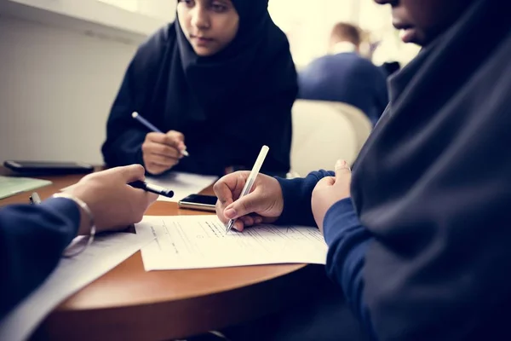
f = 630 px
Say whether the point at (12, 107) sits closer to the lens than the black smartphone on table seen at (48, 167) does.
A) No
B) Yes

A

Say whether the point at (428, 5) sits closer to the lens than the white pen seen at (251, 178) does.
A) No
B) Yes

B

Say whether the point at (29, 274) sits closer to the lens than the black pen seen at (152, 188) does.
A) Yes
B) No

A

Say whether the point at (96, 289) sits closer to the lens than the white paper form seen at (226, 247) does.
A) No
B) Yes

B

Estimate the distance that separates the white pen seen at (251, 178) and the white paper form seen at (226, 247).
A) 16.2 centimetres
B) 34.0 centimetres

A

